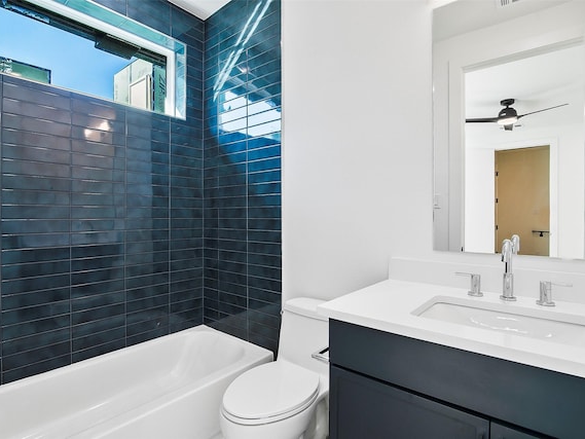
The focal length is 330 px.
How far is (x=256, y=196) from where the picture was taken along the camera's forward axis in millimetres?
2114

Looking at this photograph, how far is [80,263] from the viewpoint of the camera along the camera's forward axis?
6.08ft

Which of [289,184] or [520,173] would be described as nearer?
[520,173]

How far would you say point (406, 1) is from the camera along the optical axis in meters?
1.52

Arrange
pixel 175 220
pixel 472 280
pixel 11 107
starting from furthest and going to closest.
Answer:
pixel 175 220
pixel 11 107
pixel 472 280

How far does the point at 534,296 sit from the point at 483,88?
0.84m

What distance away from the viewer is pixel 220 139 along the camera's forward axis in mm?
2352

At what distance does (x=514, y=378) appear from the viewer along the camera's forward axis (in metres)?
0.76

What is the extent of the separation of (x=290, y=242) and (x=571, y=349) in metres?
1.38

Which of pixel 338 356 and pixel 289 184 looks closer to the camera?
pixel 338 356

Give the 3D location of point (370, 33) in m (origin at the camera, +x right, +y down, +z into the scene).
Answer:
(0.38, -0.91, 1.62)

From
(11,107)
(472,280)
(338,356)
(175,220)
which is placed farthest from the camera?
(175,220)

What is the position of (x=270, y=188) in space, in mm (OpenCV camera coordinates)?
(-134, -189, 2034)

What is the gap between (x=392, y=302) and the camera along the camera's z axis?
115 centimetres

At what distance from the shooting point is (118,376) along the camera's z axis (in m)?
1.94

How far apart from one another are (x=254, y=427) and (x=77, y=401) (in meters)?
1.20

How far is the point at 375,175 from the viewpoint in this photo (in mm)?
1622

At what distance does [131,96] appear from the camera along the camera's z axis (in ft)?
7.42

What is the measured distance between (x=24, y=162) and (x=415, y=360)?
196 cm

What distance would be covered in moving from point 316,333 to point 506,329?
31.4 inches

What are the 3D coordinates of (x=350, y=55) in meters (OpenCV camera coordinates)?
(0.29, -0.84, 1.70)

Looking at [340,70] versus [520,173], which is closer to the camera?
[520,173]

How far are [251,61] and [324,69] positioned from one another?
600 millimetres
